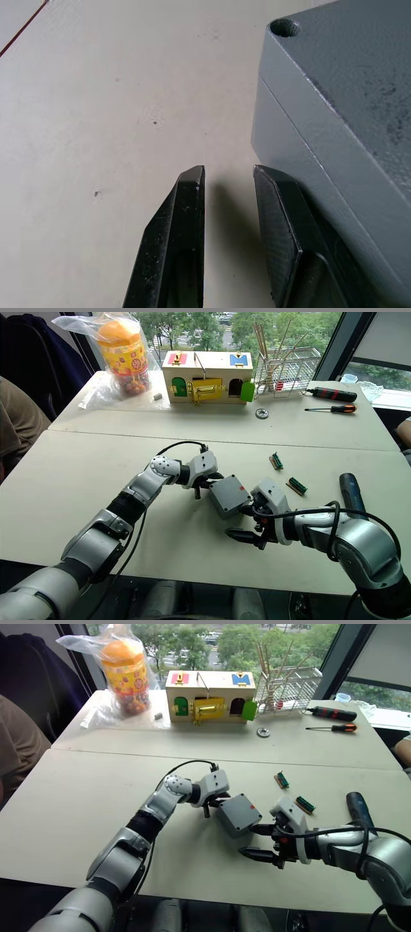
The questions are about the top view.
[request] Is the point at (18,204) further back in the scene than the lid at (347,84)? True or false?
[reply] true
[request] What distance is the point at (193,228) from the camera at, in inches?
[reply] 2.5 in
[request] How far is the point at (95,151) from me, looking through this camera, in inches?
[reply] 4.8 in
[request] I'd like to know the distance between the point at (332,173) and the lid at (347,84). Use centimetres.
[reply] 2.1 cm
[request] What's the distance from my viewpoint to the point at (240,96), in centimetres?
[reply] 13.2 cm
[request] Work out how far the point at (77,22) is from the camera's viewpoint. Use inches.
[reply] 6.9 in
